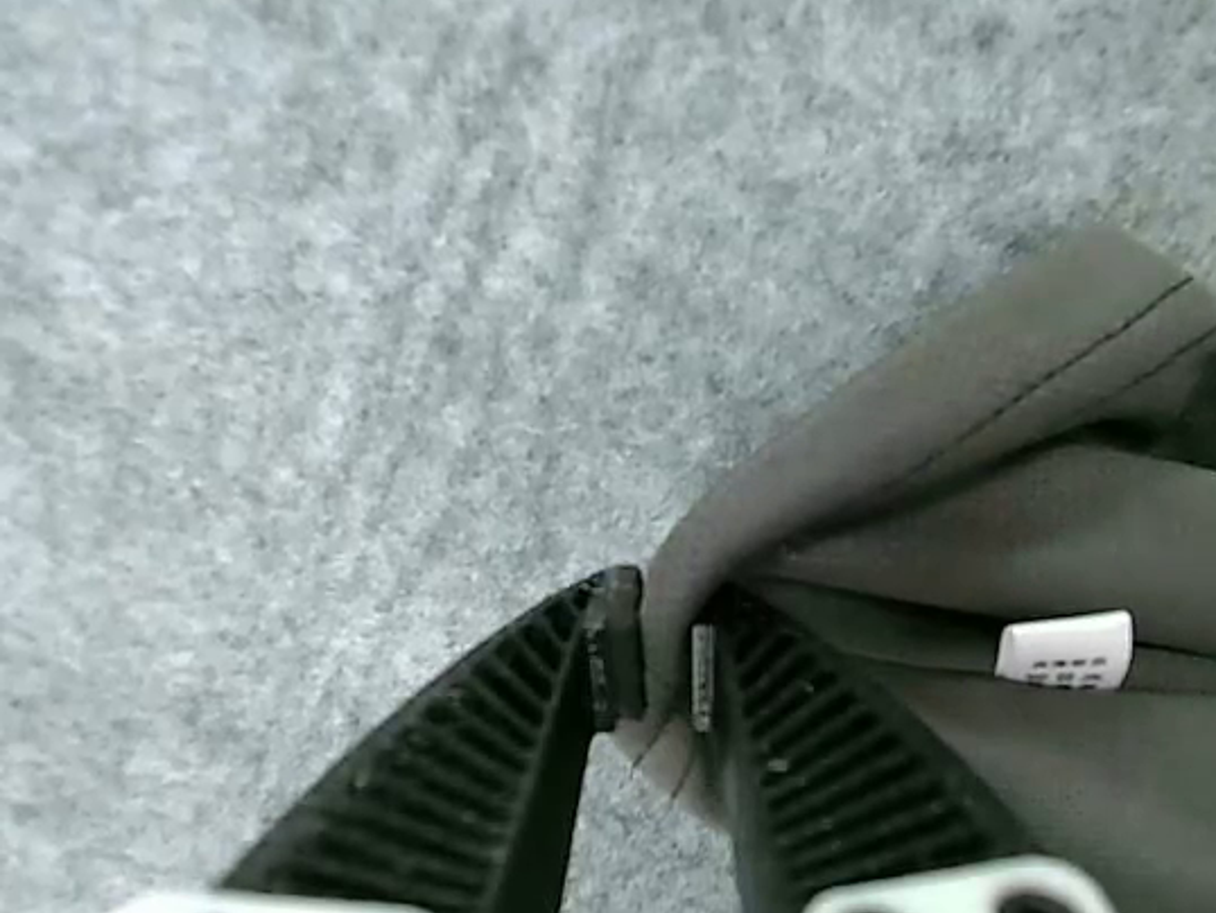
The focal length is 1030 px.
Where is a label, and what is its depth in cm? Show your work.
Location: (1063, 651)
Edges: (1000, 650), (1131, 650)
Span in the image = 1131 - 1000 = 131 px
Actual span: about 1.8 cm
Depth = focal length * actual span / span in the image = 1030 * 1.8 / 131 = 14.2 cm
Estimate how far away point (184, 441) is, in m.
0.14
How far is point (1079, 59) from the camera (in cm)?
13.1
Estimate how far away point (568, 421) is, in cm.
14.4
